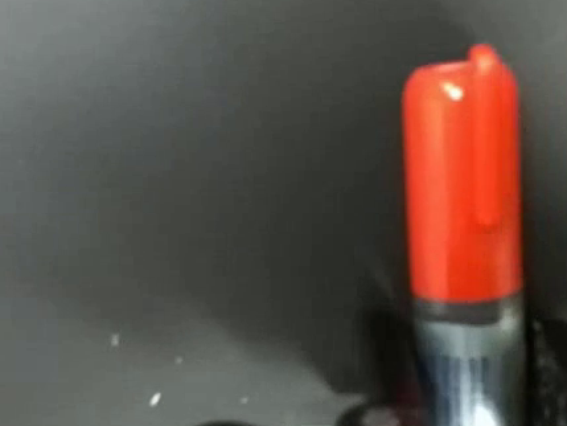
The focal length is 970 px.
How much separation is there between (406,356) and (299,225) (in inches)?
1.26

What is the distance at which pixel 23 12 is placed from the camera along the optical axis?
0.16m

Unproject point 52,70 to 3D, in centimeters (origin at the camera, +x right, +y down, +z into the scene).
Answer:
(-3.7, -2.3, 15.9)

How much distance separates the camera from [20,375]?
0.17 meters

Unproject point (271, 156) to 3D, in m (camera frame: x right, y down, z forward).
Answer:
(-0.002, -0.009, 0.163)

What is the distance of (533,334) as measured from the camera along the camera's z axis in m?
0.16

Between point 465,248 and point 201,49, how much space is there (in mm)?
53

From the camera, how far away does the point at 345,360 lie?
0.565ft

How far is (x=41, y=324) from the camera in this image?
16.8cm

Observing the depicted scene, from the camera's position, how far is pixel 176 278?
0.549 feet

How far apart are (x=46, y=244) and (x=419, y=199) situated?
6.3cm

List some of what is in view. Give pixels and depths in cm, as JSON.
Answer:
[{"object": "marker", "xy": [463, 188], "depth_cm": 15.1}]

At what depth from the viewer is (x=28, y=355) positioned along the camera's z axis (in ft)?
0.56

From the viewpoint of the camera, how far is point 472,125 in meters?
0.15
